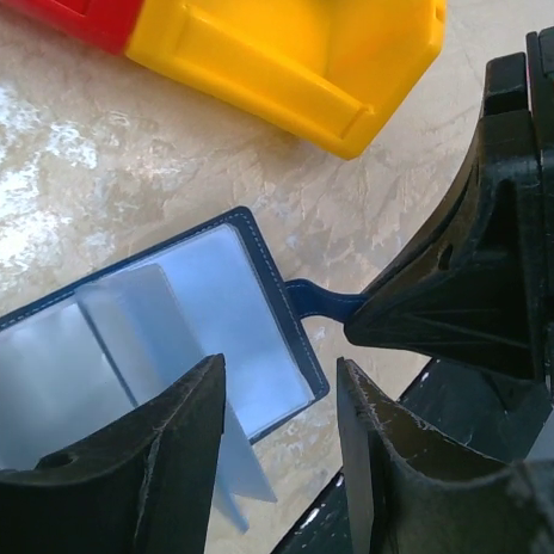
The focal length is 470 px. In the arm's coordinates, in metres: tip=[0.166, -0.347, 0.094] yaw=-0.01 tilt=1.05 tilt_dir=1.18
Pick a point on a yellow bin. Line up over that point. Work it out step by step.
Yellow bin: pixel (322, 53)
Going straight down, the gripper lands at: (188, 356)
Error right in the picture ≈ 0.071 m
Error up in the picture ≈ 0.172 m
Picture right, in the arm's axes = (cos(yaw), sin(yaw)) = (cos(-0.01), sin(-0.01)) = (1.000, -0.010)
Picture up, in the arm's axes = (-sin(yaw), cos(yaw)) = (0.010, 1.000)
Move = error right * picture right + error up * picture up = 0.071 * (1.000, -0.010) + 0.172 * (0.010, 1.000) = (0.073, 0.171) m
Goal = tip + move = (0.166, -0.347) + (0.073, 0.171) = (0.239, -0.176) m
Distance to move = sqrt(0.073^2 + 0.171^2) = 0.186 m
Lined up to begin with (within 0.02 m)? 0.186 >= 0.02, so no
